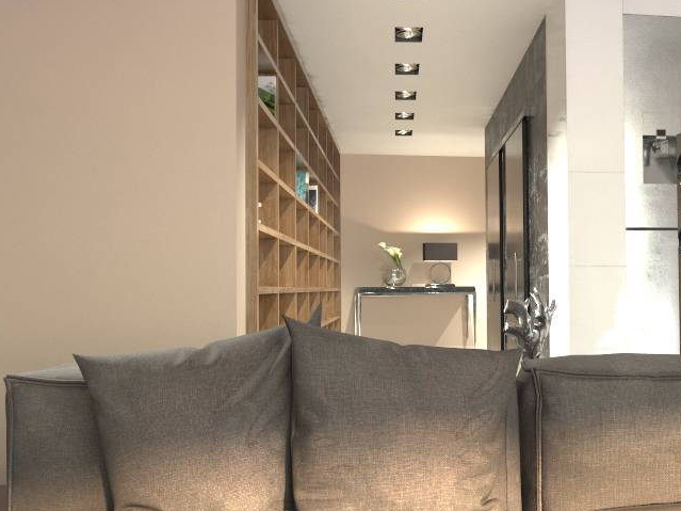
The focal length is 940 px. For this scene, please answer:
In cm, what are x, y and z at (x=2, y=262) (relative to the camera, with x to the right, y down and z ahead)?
(-148, 3, 439)

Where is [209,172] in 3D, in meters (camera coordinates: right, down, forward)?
(-0.58, -0.37, 4.34)

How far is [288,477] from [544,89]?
439cm

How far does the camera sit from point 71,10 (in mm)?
4407

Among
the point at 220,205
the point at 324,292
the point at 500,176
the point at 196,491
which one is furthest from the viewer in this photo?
the point at 324,292

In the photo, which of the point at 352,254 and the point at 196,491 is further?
the point at 352,254

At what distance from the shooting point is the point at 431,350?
1.80 meters

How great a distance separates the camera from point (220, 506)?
1.69 meters

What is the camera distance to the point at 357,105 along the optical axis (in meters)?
8.50

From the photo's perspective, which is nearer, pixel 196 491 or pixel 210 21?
pixel 196 491

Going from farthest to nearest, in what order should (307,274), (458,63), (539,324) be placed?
(307,274) → (458,63) → (539,324)

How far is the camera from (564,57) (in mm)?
4992

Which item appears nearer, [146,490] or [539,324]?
[146,490]

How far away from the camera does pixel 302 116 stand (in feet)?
22.9

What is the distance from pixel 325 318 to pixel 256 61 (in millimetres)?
4837

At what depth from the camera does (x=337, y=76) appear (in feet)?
24.2

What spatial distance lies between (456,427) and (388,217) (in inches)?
391

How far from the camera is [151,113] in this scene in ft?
14.3

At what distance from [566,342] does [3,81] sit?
3035mm

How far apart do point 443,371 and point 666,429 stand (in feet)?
1.58

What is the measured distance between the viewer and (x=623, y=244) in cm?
495

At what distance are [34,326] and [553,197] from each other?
284cm

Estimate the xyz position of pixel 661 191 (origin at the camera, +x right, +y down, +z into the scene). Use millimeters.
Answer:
(1758, -353, 4980)
